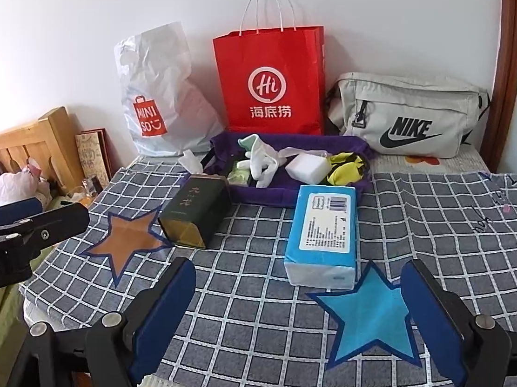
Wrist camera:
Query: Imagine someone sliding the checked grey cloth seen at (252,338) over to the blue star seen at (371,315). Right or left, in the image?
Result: right
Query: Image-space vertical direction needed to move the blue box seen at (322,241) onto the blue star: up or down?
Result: down
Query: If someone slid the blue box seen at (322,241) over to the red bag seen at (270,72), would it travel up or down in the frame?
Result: up
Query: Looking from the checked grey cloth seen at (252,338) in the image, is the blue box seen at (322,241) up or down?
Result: up
